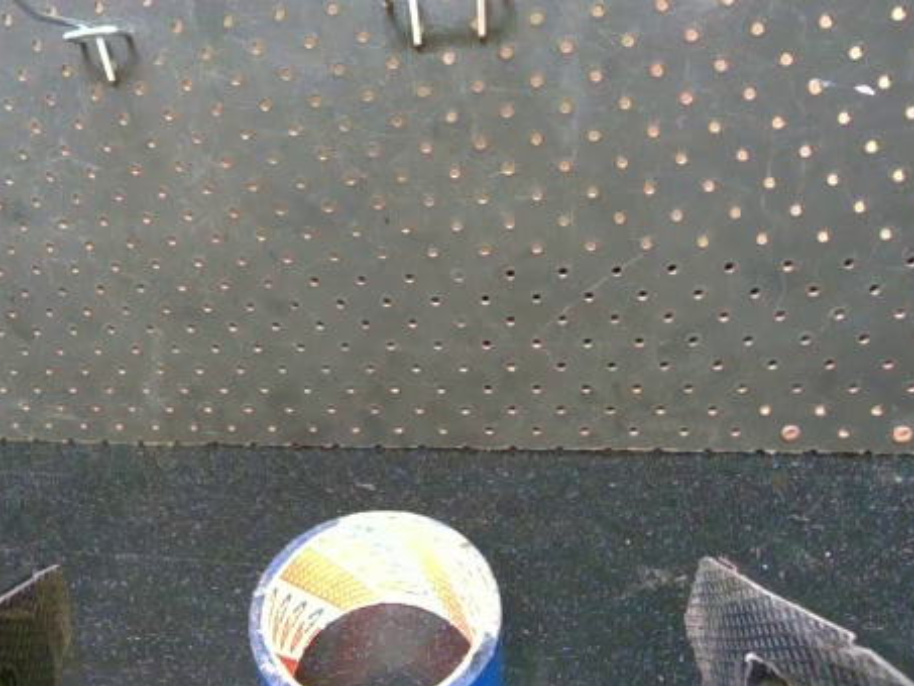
Estimate depth: the tape roll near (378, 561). Measure in millimetres. Answer in JSON.
Answer:
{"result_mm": 274}
Side of the pegboard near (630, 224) with respect to the end effector: left or right? Answer in JSON.
Answer:
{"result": "right"}
Project the fingertip-to-pegboard vector onto the approach axis: how long is it? Measure in millimetres. Answer in JSON.
Answer:
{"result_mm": 231}
How far apart sideways are the gripper tips and the tape roll, and in what direction? Measure in millimetres. Answer in JSON. Use signs: + is left.
Answer:
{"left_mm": 4}
